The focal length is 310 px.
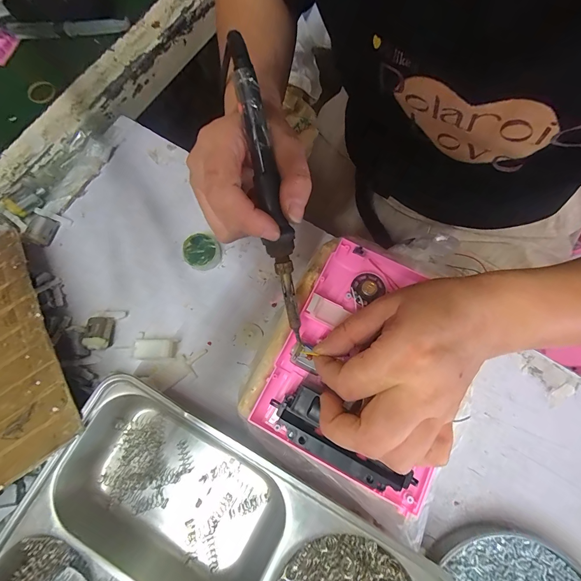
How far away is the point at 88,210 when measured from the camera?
32.3cm

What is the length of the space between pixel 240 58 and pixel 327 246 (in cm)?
14.4

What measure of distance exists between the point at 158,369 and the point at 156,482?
0.089 metres

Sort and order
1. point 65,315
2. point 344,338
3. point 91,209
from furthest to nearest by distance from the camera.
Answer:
point 91,209
point 65,315
point 344,338

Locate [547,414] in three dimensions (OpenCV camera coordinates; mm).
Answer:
(218, 105, 264)

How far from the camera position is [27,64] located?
38.5 cm

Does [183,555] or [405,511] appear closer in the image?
[405,511]

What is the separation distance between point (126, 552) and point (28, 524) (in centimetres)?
7.1

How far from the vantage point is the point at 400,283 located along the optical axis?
0.871 feet

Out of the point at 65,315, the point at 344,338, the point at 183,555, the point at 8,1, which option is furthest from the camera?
the point at 8,1

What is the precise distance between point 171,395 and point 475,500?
26.4cm

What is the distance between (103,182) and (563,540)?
0.518 metres

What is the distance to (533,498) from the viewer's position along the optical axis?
0.813ft

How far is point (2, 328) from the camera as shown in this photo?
25.0cm

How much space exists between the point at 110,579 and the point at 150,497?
0.050 m

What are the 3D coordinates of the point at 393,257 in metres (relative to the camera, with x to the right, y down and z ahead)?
(0.088, -0.028, 0.266)

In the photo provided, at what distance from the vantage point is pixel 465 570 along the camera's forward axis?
22.5cm

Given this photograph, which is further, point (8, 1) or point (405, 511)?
point (8, 1)

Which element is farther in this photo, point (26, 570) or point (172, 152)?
point (172, 152)

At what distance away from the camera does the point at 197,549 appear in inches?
9.27

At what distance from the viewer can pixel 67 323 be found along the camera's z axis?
286 mm

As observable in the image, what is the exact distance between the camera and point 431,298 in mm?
192

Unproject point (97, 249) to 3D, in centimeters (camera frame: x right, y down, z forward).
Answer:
(-19.1, -4.1, 31.1)
